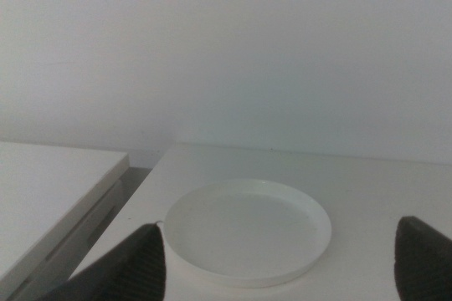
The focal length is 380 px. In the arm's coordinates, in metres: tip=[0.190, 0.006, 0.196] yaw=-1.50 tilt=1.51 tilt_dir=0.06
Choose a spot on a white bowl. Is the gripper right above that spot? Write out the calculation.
White bowl: pixel (247, 230)
Spot straight below the gripper: below the image
Offset right in the image ≈ -0.013 m
Offset up in the image ≈ 0.260 m
Image right, in the arm's axes = (cos(yaw), sin(yaw)) = (cos(-1.50), sin(-1.50)) = (0.071, -0.997)
Image up, in the arm's axes = (-sin(yaw), cos(yaw)) = (0.997, 0.071)
Move = offset right × image right + offset up × image up = -0.013 × (0.071, -0.997) + 0.260 × (0.997, 0.071) = (0.258, 0.031) m
Target = tip + move = (0.190, 0.006) + (0.258, 0.031) = (0.448, 0.037) m
Length of the move = √(0.258² + 0.031²) = 0.260 m
Lined up (within 0.02 m)? 0.260 ≥ 0.02, so no
